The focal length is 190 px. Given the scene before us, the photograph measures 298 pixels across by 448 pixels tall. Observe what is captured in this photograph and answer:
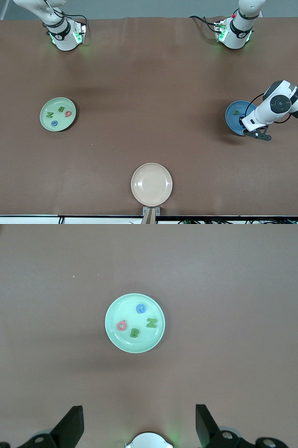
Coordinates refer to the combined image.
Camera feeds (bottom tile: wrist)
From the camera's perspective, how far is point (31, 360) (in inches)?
27.40

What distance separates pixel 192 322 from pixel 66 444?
1.882 ft

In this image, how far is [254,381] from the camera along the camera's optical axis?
0.677 metres

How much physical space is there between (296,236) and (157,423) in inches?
30.87

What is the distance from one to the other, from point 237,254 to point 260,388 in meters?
0.476

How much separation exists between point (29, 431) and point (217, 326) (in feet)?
2.718

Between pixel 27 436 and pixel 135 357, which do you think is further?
pixel 27 436

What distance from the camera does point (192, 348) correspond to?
662 millimetres

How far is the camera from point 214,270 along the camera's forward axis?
60.9cm

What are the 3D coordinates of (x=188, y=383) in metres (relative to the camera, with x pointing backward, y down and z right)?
(-0.688, 0.172, 0.146)

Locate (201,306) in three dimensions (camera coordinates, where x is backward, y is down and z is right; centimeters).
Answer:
(-63.3, -10.0, 17.5)

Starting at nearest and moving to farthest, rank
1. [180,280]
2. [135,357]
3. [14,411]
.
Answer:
[180,280], [135,357], [14,411]

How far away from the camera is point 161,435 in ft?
2.412

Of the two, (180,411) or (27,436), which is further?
(27,436)

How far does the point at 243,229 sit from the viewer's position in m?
0.583

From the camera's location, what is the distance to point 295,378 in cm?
66.8

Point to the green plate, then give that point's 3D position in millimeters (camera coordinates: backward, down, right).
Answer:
(111, 331), at (-649, -17, -126)

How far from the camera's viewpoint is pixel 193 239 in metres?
0.594
